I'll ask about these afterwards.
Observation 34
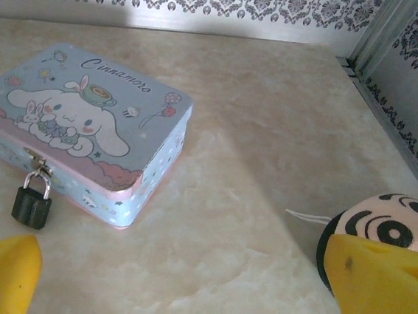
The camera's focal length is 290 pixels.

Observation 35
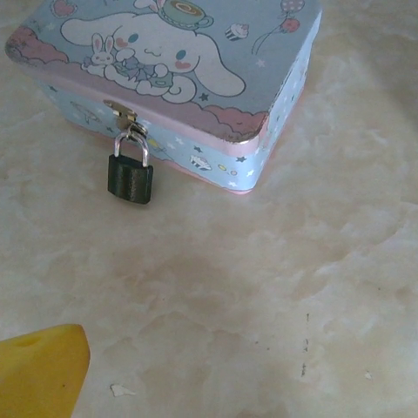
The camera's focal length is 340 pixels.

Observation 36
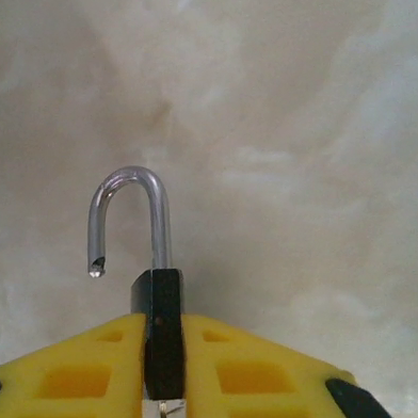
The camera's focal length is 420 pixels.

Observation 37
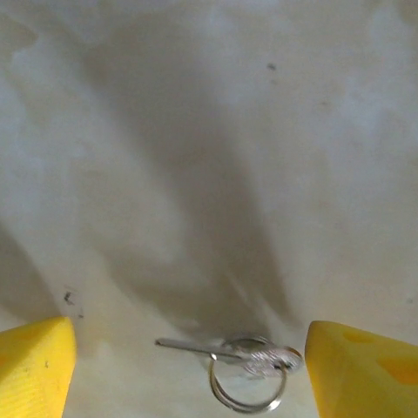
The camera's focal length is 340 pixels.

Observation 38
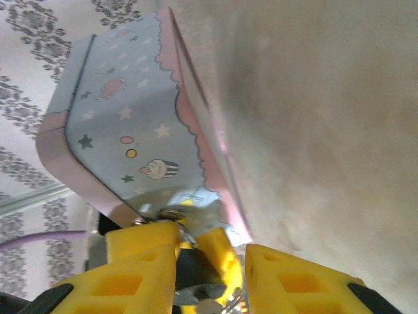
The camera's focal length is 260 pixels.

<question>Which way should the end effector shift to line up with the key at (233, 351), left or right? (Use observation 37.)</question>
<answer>Right, as far as I can tell.</answer>
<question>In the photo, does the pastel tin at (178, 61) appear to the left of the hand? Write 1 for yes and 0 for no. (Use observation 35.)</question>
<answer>1</answer>
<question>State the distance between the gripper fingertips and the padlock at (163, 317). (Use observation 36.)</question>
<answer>Around 0.3 inches to the padlock at (163, 317).</answer>
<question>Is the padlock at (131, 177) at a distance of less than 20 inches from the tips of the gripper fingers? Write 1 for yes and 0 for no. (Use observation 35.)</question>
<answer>1</answer>
